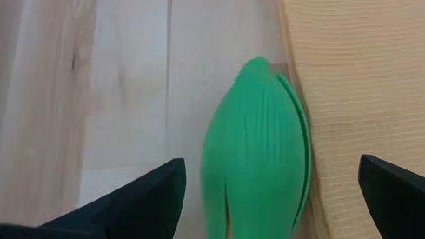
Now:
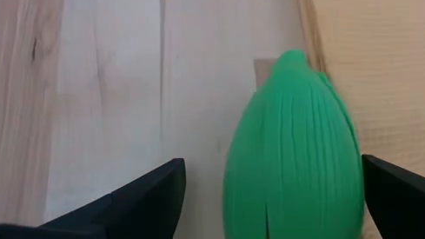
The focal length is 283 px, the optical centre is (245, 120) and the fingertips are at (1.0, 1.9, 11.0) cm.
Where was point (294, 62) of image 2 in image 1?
[256, 67]
